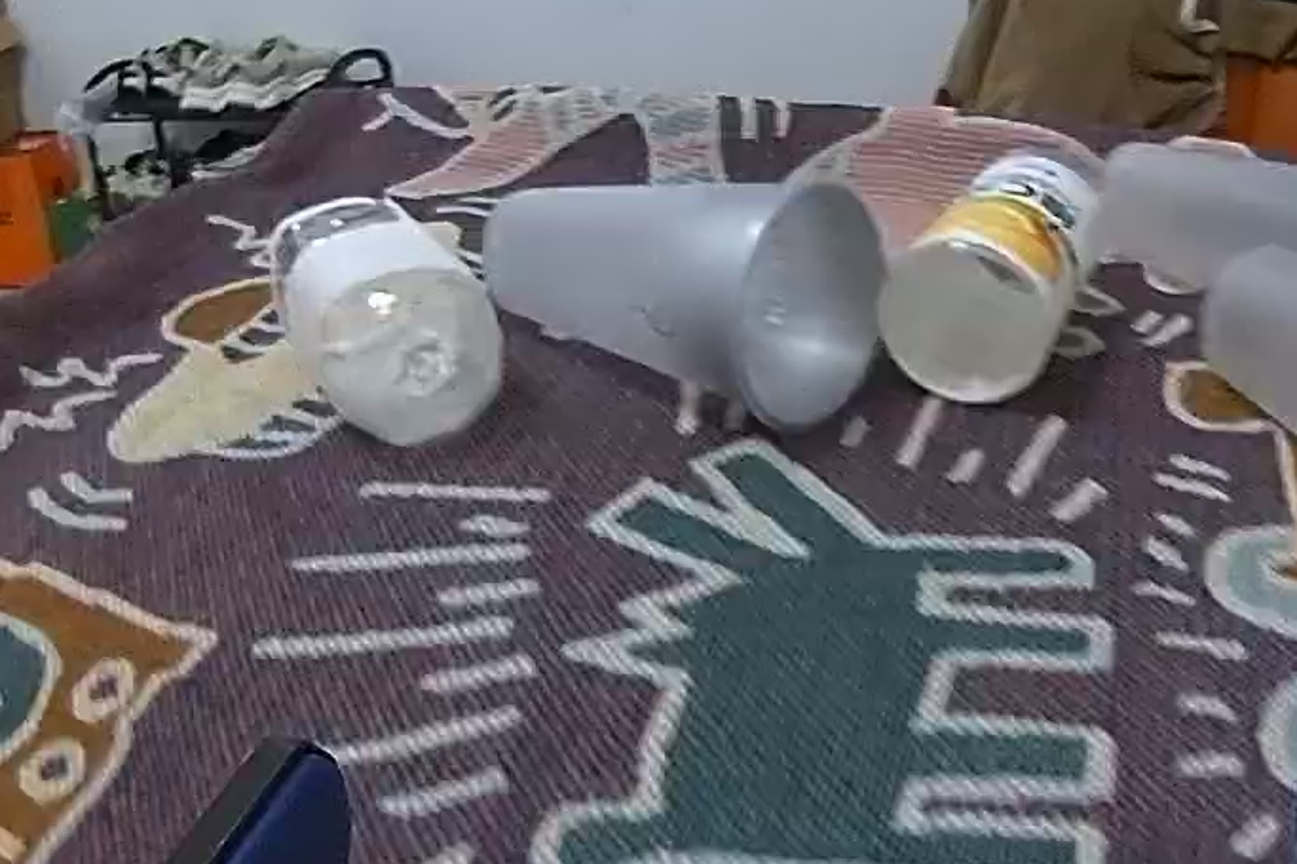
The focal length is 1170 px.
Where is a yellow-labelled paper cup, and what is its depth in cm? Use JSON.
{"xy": [992, 276], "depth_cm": 39.7}
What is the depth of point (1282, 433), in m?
0.404
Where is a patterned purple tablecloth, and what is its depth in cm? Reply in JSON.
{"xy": [802, 629], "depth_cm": 31.8}
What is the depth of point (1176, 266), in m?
0.507
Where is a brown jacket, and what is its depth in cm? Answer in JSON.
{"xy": [1250, 21], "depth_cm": 104.2}
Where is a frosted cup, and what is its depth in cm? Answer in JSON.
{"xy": [697, 297], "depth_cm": 37.4}
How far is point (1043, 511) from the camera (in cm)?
36.7
